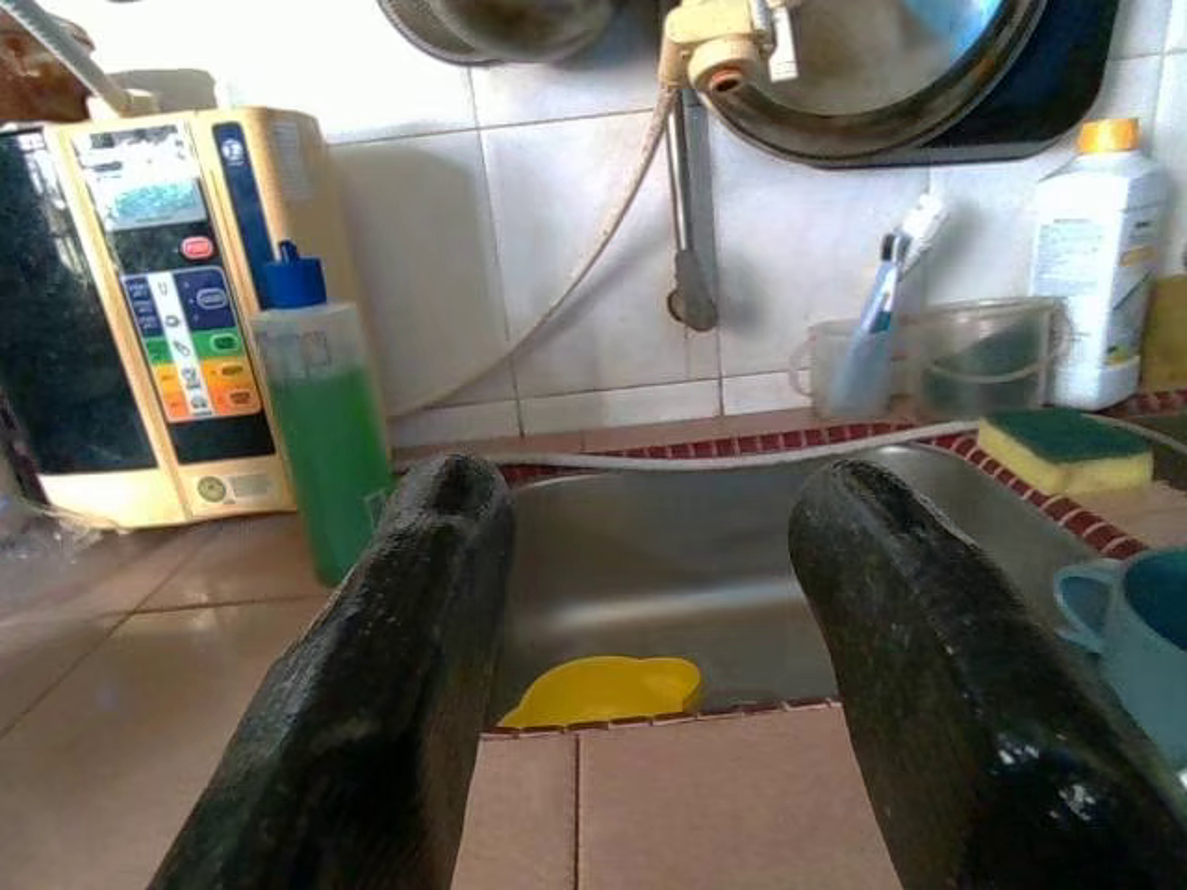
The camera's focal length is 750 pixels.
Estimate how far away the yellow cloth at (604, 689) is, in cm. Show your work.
True span: about 12.4 cm
Endpoints: (519, 698), (704, 680)
Span in pixels = sqrt((704 - 519)^2 + (698 - 680)^2) = 186 px
Depth = focal length * true span / span in pixels = 750 * 12.4 / 186 = 50.0 cm
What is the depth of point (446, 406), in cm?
68.9
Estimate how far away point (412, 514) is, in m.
0.085
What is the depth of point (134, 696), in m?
0.379
